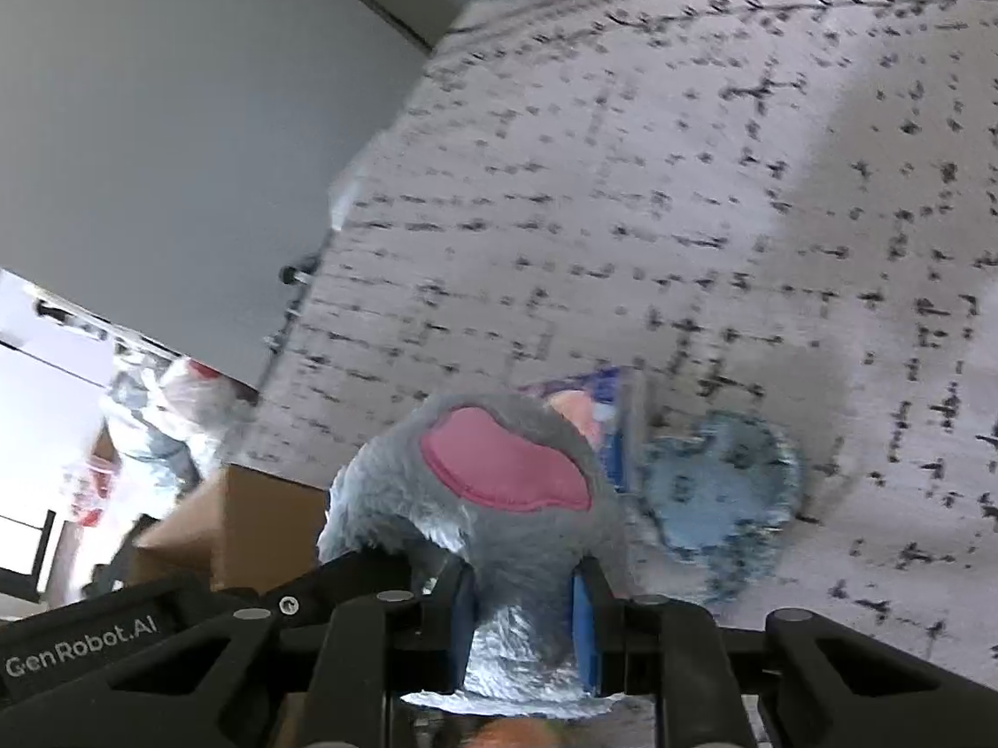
### If you measured the pink-lined ear with a tape, what would you get along its longest side? Measure in cm. Answer in a sentence.
The longest visible dimension of the pink-lined ear is 3.9 centimetres.

